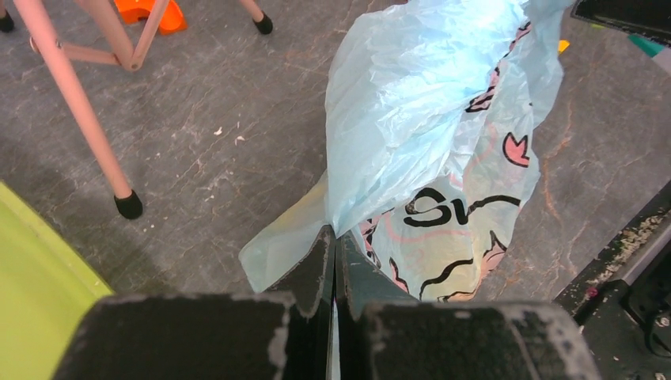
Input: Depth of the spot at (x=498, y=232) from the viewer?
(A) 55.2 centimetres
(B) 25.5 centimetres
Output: (B)
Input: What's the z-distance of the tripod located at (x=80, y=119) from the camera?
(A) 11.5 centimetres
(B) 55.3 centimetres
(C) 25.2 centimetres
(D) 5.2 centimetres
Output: (C)
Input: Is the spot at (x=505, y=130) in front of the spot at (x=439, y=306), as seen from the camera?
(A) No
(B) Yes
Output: (A)
